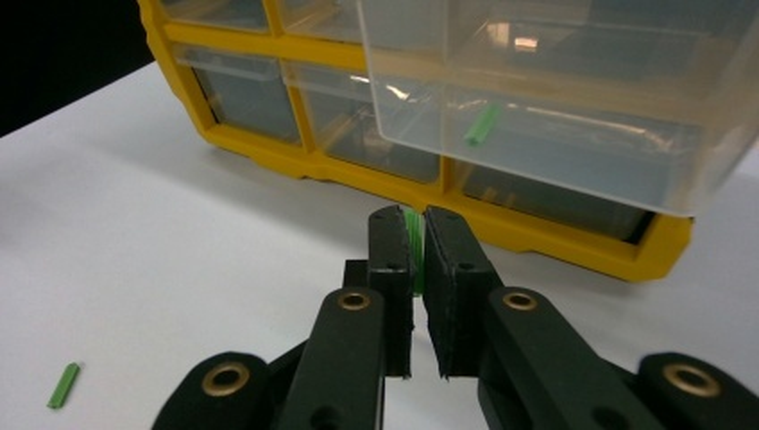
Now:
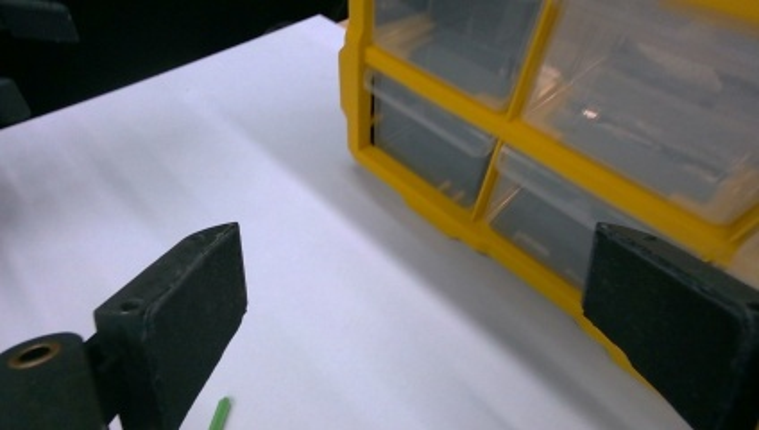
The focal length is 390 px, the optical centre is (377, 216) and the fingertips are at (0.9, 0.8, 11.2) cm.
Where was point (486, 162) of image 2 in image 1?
[281, 83]
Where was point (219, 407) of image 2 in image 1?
[65, 372]
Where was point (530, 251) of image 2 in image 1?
[374, 165]
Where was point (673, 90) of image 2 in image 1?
out of view
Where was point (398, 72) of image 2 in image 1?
[193, 35]
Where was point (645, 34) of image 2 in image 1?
out of view
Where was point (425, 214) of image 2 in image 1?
[275, 166]
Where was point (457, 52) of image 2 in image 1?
out of view
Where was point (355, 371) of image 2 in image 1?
[206, 306]
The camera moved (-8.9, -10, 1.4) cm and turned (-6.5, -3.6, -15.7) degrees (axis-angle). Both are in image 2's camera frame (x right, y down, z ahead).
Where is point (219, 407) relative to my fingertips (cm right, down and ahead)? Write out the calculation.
In image 1: (65, 372)
Lens distortion: small
Without the rotation = (65, 372) rotated by (6.5, 3.6, 15.7) degrees = (88, 238)
Disparity in y = 238 - 407 = -169 px
Pixels from centre = 238 - 216 = 22 px
Depth = (focal length * move down - pixels from centre * move ahead) / disparity = (390 * (-10) - 22 * 1.4) / (-169) = (-3900 - 30.8) / (-169) = -3930.8 / (-169) = 23.3 cm
Right of the camera ≈ -9.6 cm
Down from the camera ≈ 11.6 cm
From the fingertips = (right, down, depth) - fingertips = (-9.6, 11.6, 23.3) - (0.9, 0.8, 11.2) = (-10.5, 10.8, 12.1) cm
Between the fingers? no
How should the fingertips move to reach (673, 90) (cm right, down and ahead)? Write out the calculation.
In image 1: out of view, so can't triangulate
Depth ≈ 16.2 cm
Right of the camera ≈ 12.5 cm
Down from the camera ≈ -5.3 cm
From the fingertips = (right, down, depth) - fingertips = (12.5, -5.3, 16.2) - (0.9, 0.8, 11.2) = (11.6, -6.1, 5.0) cm
Between the fingers? no
